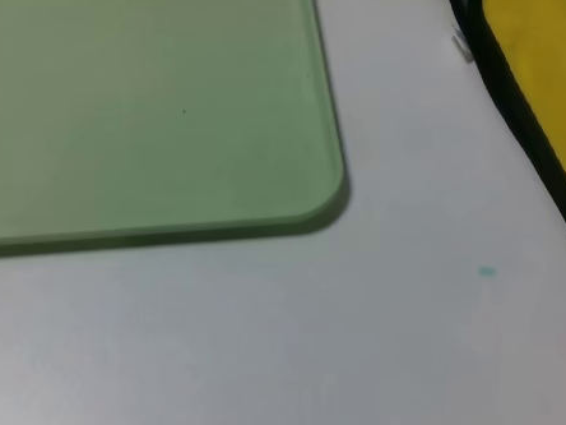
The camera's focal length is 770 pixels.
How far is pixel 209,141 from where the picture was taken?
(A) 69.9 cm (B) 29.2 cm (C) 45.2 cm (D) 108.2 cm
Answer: C
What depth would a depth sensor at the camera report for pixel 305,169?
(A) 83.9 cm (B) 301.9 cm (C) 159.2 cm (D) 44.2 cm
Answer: D
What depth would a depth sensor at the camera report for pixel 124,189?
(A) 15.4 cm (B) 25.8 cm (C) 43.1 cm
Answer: C
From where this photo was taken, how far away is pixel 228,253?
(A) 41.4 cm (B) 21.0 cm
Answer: A
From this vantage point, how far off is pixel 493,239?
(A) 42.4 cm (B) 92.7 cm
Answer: A
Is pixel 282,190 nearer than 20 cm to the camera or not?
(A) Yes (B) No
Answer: B
